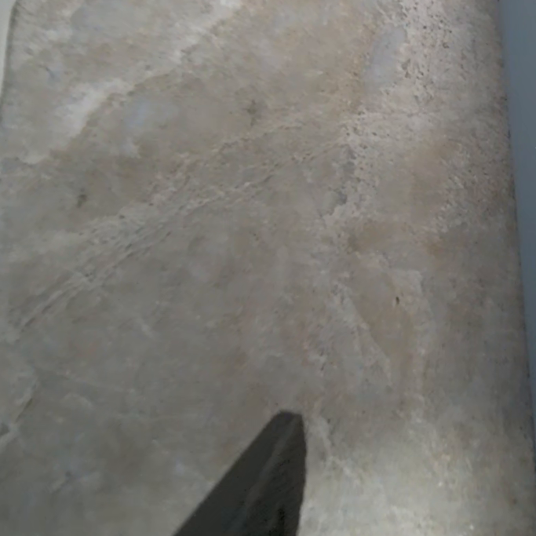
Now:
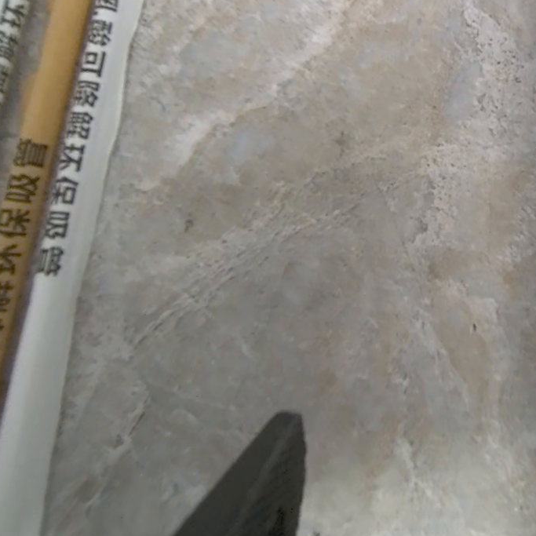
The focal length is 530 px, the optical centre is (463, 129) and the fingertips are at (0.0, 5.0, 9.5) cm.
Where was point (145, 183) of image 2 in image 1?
[31, 156]
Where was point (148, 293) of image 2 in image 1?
[36, 272]
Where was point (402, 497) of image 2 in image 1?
[318, 476]
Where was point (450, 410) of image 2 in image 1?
[371, 385]
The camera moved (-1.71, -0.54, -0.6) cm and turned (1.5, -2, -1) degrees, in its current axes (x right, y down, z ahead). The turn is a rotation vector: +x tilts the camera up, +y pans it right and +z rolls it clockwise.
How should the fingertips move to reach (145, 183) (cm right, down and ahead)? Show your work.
Same point in image 1: (31, 156)
Lens distortion: small
Without the rotation = (31, 156) rotated by (-1.5, 2, 1) degrees = (60, 162)
Disparity in x = 60 - 145 = -85 px
Pixels from centre = 60 - 463 = -403 px
Depth = (focal length * move right - pixels from centre * move ahead) / disparity = (530 * (-1.71) - (-403) * (-0.6)) / (-85) = (-906.3 - 241.8) / (-85) = -1148.1 / (-85) = 13.5 cm
Right of the camera = (x - centre x) * depth / focal length = (145 - 463) * 13.5 / 530 = -8.1 cm
Down from the camera = (y - centre y) * depth / focal length = (183 - 129) * 13.5 / 530 = 1.4 cm
Offset = (right, down, depth) - fingertips = (-8.1, 1.4, 13.5) - (0.0, 5.0, 9.5) = (-8.1, -3.6, 4.0) cm
If I closed now, would that point be between the fingertips? no
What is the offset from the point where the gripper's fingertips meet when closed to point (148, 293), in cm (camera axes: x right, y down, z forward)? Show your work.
Same point in image 1: (36, 272)
Lens distortion: small
Without the rotation = (36, 272) rotated by (-1.5, 2, 1) degrees = (60, 276)
Disparity in x = 60 - 148 = -88 px
Pixels from centre = 60 - 463 = -403 px
Depth = (focal length * move right - pixels from centre * move ahead) / disparity = (530 * (-1.71) - (-403) * (-0.6)) / (-88) = (-906.3 - 241.8) / (-88) = -1148.1 / (-88) = 13.0 cm
Right of the camera: about -7.7 cm
Down from the camera: about 3.8 cm
Offset = (right, down, depth) - fingertips = (-7.7, 3.8, 13.0) - (0.0, 5.0, 9.5) = (-7.7, -1.2, 3.5) cm
If I closed now, would that point be between the fingertips? no
